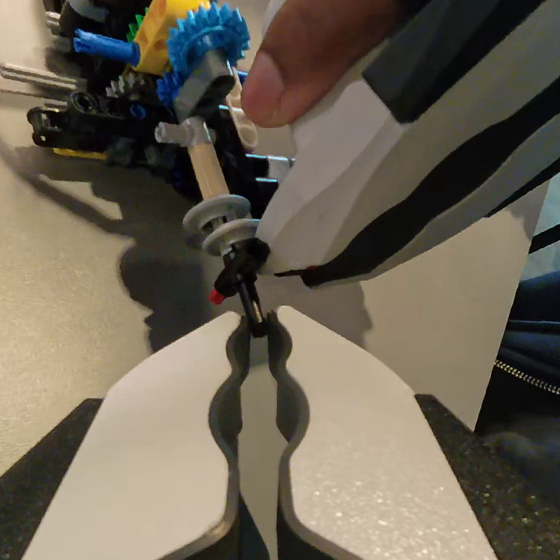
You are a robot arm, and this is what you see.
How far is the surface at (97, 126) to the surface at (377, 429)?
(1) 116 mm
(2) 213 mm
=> 1
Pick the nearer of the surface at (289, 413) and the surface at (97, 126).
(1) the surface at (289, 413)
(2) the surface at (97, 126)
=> 1
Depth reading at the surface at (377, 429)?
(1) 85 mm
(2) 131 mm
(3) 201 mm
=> 1
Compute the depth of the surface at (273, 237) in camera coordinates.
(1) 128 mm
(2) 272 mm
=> 1
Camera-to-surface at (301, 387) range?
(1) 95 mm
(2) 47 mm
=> 1
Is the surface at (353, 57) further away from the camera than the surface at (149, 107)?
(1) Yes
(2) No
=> 2
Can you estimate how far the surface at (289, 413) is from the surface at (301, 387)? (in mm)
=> 9 mm
